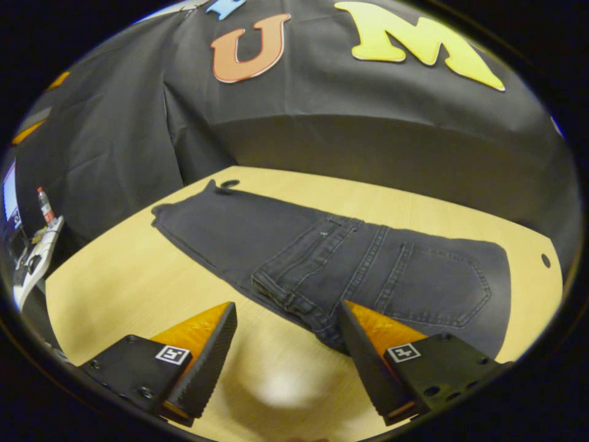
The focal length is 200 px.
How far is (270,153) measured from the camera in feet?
1.924

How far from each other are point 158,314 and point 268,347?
151 millimetres

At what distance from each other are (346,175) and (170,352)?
0.542 m

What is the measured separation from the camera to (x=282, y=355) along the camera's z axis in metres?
0.143

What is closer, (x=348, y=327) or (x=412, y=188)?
(x=348, y=327)

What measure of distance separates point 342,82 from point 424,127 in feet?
0.724

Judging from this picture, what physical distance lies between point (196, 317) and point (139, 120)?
942 mm

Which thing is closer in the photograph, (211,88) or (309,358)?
(309,358)

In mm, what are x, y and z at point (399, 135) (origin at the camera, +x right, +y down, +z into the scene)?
(243, -222, 365)

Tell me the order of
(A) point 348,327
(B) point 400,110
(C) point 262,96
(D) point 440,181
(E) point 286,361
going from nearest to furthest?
(A) point 348,327, (E) point 286,361, (B) point 400,110, (D) point 440,181, (C) point 262,96

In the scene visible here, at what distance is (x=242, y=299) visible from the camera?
0.209 metres

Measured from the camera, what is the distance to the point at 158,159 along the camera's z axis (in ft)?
2.171

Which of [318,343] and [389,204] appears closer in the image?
[318,343]

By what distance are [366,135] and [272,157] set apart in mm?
306

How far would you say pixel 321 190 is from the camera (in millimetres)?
459

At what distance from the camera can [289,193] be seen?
454 mm

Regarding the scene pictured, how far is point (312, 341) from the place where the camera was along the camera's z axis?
0.156m

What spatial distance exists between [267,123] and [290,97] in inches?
4.63

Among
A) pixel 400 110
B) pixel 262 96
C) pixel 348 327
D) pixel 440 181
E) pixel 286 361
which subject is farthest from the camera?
pixel 262 96

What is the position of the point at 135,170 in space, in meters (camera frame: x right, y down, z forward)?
(-0.739, -0.279, 0.673)

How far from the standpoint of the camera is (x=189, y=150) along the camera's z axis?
674 millimetres

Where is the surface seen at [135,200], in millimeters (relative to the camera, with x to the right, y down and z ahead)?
(-806, -127, 760)

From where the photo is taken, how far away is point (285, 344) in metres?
0.154
